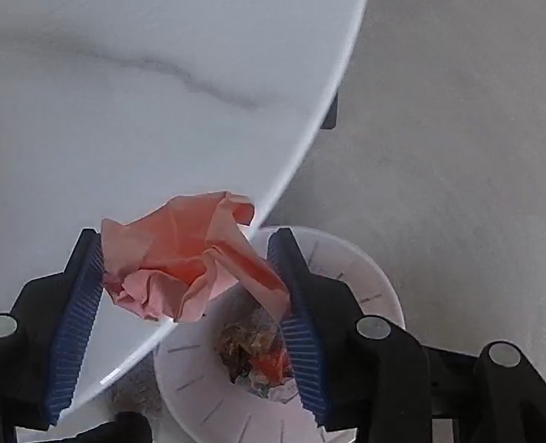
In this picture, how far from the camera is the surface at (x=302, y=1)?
Around 10.6in

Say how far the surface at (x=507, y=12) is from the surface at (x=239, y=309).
Around 43.6in

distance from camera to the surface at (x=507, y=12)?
Around 43.2in

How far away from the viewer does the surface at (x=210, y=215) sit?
Around 4.8in

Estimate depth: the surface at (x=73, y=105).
Around 10.2in

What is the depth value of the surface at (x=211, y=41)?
Around 10.4in

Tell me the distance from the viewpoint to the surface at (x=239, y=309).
Around 25.2in

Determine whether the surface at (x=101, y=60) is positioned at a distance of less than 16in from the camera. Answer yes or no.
Yes

